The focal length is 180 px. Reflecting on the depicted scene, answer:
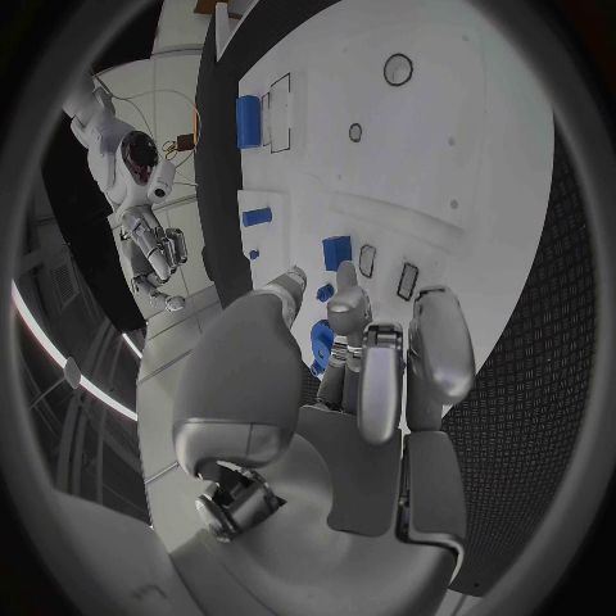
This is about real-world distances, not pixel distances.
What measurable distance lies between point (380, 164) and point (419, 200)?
0.04 m

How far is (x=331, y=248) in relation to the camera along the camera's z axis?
131 millimetres

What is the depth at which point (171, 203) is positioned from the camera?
1087mm

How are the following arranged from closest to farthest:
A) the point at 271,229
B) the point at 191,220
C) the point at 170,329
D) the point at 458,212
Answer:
the point at 458,212, the point at 271,229, the point at 191,220, the point at 170,329

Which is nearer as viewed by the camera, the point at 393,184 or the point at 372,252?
the point at 393,184

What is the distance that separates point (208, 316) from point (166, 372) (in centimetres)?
104.2

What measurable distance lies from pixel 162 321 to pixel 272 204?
254.2cm

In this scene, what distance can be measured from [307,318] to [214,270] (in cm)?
71.2

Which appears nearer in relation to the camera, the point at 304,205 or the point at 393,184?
the point at 393,184

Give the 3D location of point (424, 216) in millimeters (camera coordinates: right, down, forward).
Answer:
(76, -51, 95)

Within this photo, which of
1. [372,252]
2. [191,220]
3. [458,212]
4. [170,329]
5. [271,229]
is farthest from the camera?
[170,329]

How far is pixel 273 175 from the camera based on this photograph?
20.0cm

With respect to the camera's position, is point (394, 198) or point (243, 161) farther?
point (243, 161)

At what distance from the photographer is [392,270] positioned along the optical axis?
123 millimetres

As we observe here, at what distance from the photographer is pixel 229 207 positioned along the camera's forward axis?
0.37 m

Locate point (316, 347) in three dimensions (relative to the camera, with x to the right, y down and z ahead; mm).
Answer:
(7, 37, 217)

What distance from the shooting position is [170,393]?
1172 millimetres

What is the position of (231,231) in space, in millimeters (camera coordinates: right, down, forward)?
(-206, -163, 402)

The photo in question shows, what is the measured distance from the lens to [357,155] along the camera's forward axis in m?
0.11

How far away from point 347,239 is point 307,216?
63mm

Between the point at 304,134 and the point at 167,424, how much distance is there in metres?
1.68

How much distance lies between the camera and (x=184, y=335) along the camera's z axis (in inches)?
72.25

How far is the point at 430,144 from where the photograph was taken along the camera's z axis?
72 millimetres
